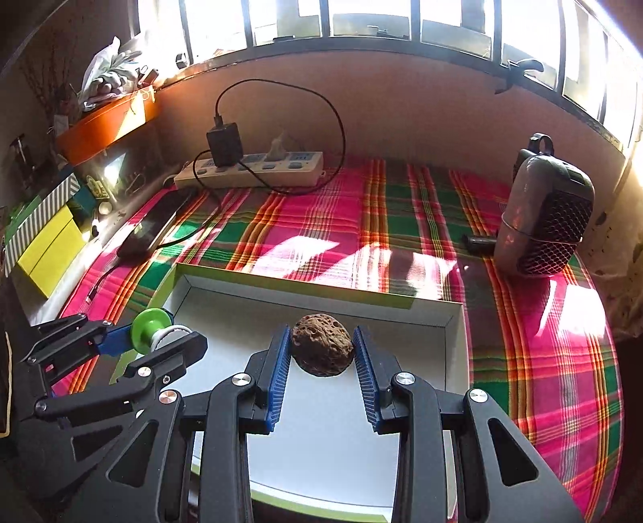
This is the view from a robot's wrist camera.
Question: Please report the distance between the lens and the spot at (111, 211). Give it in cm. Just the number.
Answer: 36.7

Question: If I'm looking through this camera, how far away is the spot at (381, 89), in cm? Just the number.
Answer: 30.6

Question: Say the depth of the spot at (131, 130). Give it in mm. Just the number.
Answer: 311

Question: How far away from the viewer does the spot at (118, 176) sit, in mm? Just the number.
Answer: 347

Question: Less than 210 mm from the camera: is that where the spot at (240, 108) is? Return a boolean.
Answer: false

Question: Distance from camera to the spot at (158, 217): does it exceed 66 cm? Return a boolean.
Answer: false

